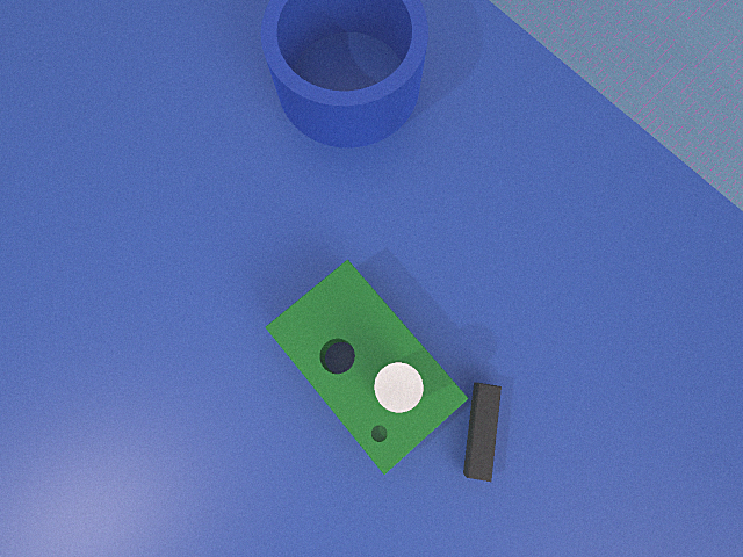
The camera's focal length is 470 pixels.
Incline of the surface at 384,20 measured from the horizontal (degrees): 90°
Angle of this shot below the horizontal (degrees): 78°
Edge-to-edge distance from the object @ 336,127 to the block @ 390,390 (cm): 8.0 cm
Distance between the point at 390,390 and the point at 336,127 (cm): 15.6 cm
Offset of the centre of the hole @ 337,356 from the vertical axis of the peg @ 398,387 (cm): 3.4 cm
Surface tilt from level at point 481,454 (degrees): 0°
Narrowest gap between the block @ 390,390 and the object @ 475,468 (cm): 0.7 cm
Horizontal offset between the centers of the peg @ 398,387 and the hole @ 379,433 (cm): 2.5 cm
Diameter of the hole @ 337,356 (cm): 1.9 cm
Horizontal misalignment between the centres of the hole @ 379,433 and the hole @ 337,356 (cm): 4.5 cm
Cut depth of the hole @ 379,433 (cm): 0.5 cm
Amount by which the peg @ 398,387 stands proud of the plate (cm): 2.7 cm
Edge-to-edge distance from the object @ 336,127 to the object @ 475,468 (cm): 16.0 cm
